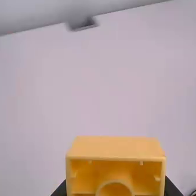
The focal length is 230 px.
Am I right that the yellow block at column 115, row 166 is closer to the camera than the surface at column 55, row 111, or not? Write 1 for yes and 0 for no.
1
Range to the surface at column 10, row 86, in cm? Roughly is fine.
38
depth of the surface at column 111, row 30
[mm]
493
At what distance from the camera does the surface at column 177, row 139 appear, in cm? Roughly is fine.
38
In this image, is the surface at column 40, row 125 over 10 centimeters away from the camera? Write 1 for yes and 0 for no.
1
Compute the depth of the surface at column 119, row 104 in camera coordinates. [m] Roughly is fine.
0.40
